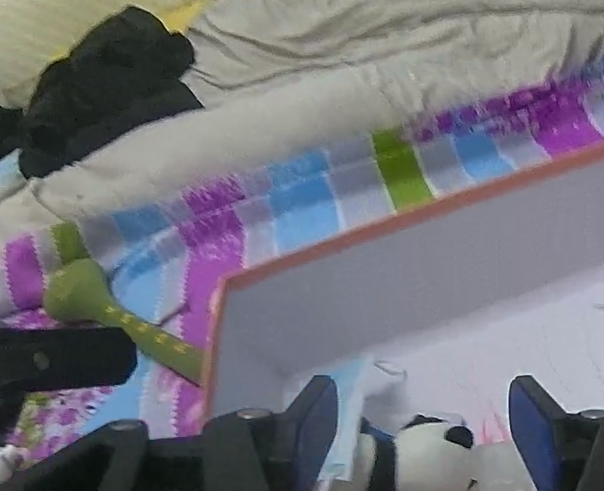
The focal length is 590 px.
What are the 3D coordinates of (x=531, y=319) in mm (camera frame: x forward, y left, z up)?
(454, -188, -62)

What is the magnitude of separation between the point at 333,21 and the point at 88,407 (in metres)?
0.809

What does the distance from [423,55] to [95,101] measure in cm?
67.4

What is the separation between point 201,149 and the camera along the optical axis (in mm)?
812

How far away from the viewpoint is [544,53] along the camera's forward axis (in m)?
0.747

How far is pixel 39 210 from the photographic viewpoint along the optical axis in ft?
2.834

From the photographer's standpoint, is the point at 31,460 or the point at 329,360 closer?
the point at 329,360

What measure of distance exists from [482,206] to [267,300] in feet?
0.618

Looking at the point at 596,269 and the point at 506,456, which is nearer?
the point at 506,456

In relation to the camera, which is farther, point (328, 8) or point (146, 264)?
point (328, 8)

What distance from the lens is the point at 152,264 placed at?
2.488 ft

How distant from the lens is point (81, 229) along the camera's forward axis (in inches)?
32.33

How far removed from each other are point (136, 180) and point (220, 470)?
2.579ft

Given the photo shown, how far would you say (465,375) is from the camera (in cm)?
43.8

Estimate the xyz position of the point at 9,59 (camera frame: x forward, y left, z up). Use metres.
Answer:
(1.943, 1.136, 0.685)

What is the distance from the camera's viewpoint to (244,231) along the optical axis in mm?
739

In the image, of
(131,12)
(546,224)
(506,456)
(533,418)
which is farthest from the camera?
(131,12)

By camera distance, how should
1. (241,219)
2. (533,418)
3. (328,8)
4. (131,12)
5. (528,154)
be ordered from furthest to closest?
(131,12), (328,8), (241,219), (528,154), (533,418)

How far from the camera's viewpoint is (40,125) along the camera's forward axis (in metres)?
1.155

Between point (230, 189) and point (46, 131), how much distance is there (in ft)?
2.032

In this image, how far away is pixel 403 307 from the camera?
486 millimetres

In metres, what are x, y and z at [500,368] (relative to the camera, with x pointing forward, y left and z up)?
(0.428, -0.152, -0.096)

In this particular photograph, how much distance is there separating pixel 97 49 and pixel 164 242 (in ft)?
2.035
